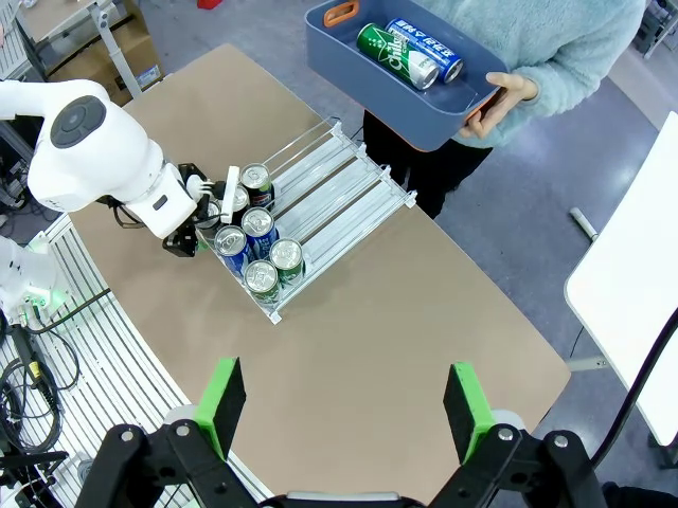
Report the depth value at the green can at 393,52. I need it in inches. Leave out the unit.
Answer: 22.0
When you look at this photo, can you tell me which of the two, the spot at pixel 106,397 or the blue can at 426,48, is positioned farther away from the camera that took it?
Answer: spot at pixel 106,397
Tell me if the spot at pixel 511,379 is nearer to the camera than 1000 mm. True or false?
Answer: true
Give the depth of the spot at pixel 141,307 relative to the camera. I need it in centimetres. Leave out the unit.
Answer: 68.5
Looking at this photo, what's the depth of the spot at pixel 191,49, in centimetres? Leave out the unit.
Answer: 192.4
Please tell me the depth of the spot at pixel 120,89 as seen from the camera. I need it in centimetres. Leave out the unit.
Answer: 167.7
